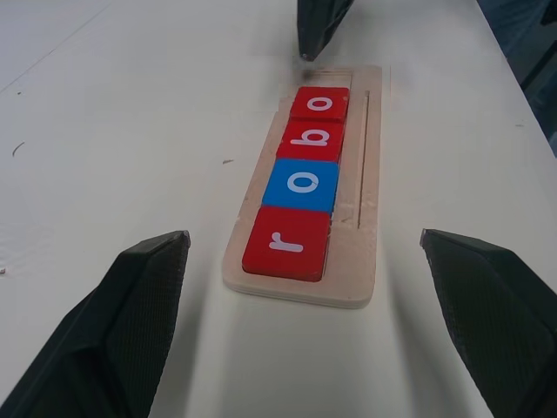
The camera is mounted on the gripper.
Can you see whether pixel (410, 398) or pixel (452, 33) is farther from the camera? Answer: pixel (452, 33)
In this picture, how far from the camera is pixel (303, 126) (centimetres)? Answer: 17.3 centimeters
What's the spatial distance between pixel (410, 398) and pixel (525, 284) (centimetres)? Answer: 5.9 centimeters
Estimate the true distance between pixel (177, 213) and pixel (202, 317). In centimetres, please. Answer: 5.4 centimeters
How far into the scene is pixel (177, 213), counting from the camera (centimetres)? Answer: 16.0 centimeters
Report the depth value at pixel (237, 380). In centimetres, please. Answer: 11.2 centimeters
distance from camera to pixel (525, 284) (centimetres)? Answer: 6.6 centimeters
